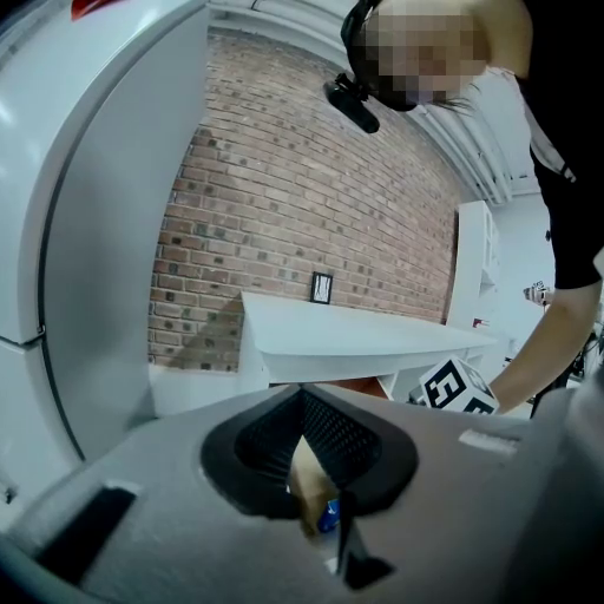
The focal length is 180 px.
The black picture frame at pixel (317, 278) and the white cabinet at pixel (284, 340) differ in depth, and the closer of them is the white cabinet.
